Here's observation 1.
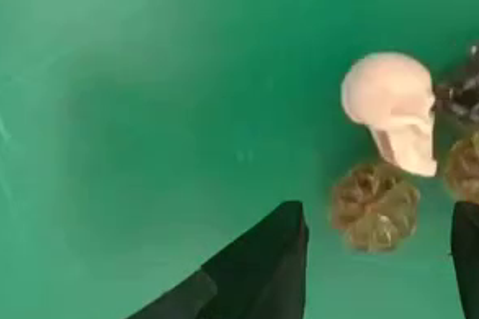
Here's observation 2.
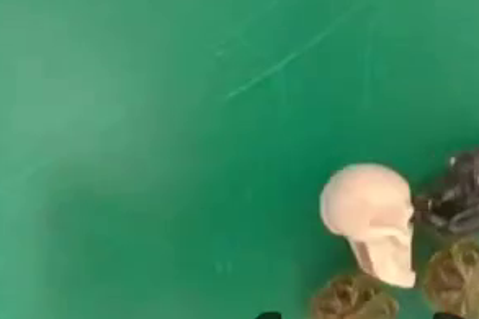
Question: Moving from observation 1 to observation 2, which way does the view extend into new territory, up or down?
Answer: Up

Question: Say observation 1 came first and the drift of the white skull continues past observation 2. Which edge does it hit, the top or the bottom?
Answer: The bottom

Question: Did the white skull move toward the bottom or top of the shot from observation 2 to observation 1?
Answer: Top

